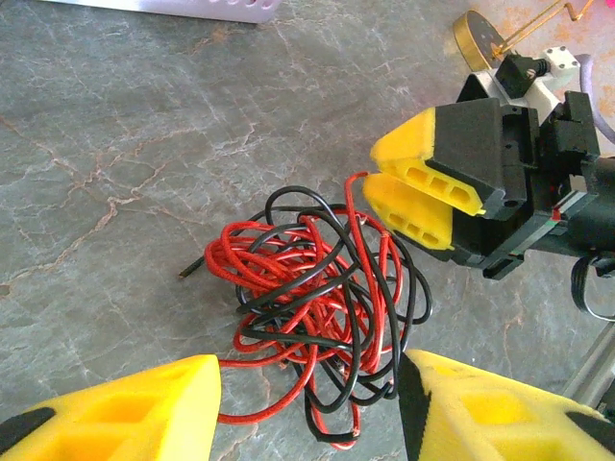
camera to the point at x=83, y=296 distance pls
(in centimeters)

15.7

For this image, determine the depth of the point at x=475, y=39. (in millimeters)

529

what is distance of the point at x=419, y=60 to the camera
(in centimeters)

44.0

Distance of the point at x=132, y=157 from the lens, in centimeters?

19.2

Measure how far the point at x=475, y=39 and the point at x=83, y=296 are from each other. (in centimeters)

58.2

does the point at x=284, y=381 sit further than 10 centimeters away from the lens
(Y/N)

Y

